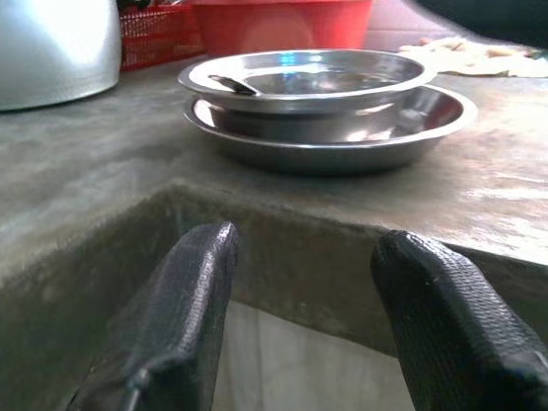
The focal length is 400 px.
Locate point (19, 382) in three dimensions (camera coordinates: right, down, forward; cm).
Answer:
(-10.6, 7.4, 16.7)

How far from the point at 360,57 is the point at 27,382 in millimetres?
285

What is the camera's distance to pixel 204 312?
6.3 centimetres

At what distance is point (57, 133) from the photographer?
0.32 m

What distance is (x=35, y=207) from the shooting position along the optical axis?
207 mm

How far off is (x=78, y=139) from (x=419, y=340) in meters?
0.30

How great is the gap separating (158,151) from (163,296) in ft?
0.75

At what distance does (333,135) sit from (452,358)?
163mm

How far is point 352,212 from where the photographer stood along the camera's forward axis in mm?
192

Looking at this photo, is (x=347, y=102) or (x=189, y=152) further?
(x=189, y=152)

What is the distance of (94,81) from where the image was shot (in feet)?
1.35

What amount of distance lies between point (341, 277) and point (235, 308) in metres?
0.09

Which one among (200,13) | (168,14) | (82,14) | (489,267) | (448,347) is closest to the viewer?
(448,347)

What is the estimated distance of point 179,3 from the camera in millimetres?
601

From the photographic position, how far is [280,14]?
0.45 meters

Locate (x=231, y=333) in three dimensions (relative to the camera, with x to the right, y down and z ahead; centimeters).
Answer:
(-3.0, 9.1, 28.5)

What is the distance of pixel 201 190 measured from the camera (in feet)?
0.73

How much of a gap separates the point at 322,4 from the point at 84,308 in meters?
0.40

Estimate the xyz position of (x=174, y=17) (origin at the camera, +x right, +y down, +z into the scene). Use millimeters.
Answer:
(-153, -289, 611)

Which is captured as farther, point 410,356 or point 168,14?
point 168,14

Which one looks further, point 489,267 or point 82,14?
point 82,14

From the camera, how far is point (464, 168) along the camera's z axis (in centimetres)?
23.7

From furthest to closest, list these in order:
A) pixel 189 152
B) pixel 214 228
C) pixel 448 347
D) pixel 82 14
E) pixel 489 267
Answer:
pixel 82 14
pixel 189 152
pixel 489 267
pixel 214 228
pixel 448 347
